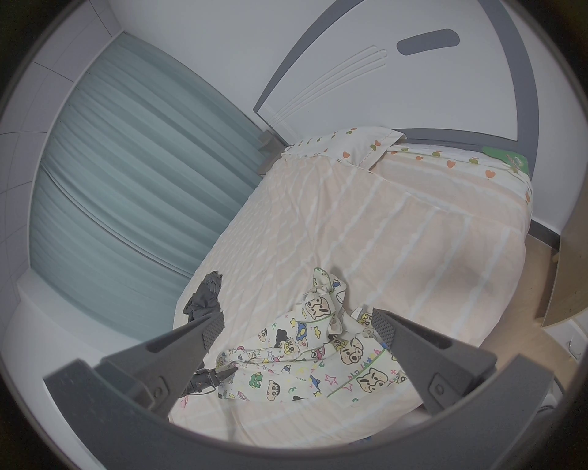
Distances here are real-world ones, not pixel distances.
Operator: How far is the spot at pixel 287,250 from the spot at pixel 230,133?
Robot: around 1434mm
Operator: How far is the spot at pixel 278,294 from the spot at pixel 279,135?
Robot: around 1240mm
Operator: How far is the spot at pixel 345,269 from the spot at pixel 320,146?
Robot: around 508mm
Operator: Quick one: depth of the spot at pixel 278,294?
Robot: around 451mm
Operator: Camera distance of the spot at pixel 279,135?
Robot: around 1176mm
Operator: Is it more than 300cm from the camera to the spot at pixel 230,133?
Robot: no
